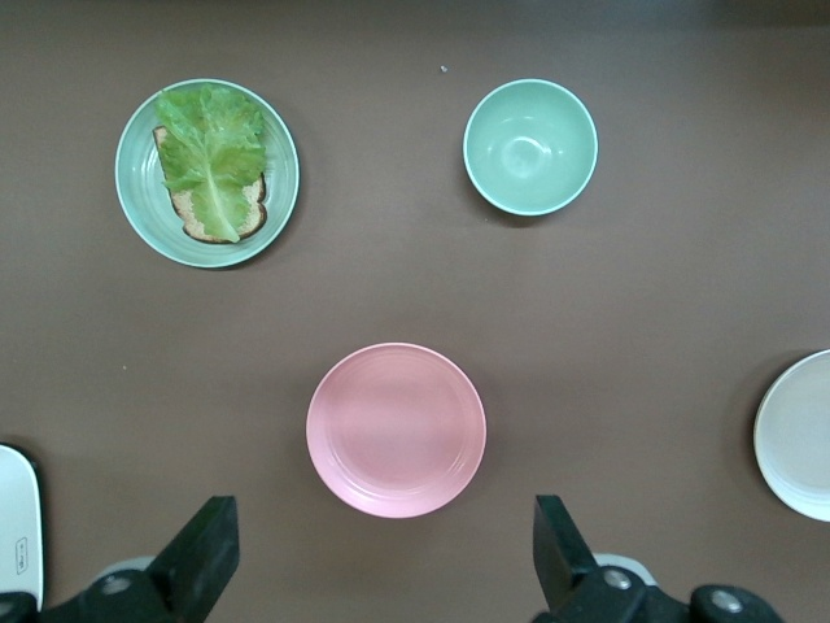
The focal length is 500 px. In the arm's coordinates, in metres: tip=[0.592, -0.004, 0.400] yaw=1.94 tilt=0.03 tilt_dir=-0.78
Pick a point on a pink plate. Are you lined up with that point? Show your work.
Pink plate: pixel (396, 428)
Spot straight below the gripper: (418, 336)
Offset right in the image ~ -0.027 m
Offset up in the image ~ -0.104 m
Image right, in the arm's axes = (cos(yaw), sin(yaw)) = (cos(1.94), sin(1.94)) = (-0.361, 0.933)
Image up, in the arm's axes = (-sin(yaw), cos(yaw)) = (-0.933, -0.361)
Move = offset right * image right + offset up * image up = -0.027 * (-0.361, 0.933) + (-0.104) * (-0.933, -0.361) = (0.107, 0.012) m
New position = tip + move = (0.592, -0.004) + (0.107, 0.012) = (0.699, 0.008) m
Distance to move = sqrt(0.107**2 + 0.012**2) = 0.108 m
Lined up (within 0.02 m)? 0.108 >= 0.02, so no
